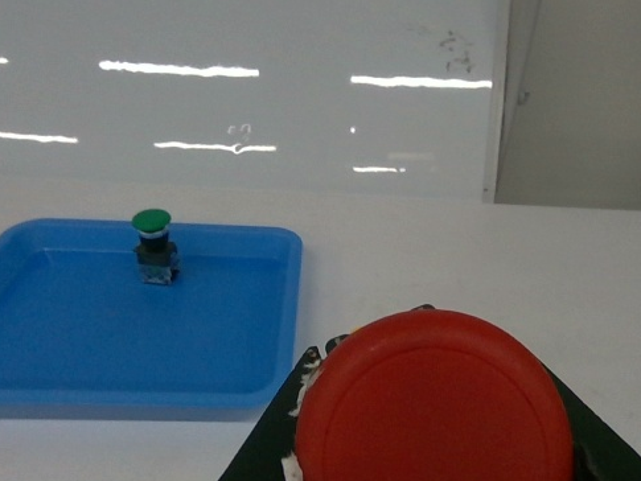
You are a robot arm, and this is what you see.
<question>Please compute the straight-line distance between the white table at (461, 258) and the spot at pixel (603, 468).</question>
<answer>61.0 centimeters</answer>
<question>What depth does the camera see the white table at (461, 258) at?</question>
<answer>65.6 centimeters</answer>
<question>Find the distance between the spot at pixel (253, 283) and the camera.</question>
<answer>58.9 centimeters</answer>
